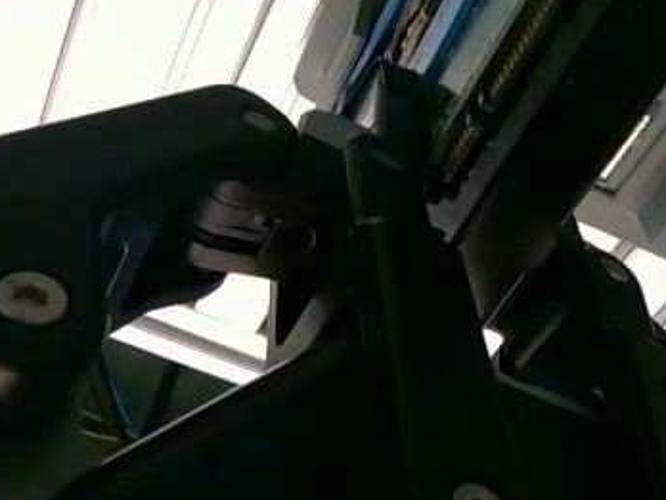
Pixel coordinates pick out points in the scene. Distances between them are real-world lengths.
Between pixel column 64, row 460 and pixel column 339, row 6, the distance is 22.4 cm.
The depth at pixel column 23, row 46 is 29.7 cm.
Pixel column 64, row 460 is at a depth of 7.1 cm.
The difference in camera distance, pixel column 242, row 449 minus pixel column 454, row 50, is -7.1 cm.
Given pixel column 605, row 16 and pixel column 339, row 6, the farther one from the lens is pixel column 339, row 6.
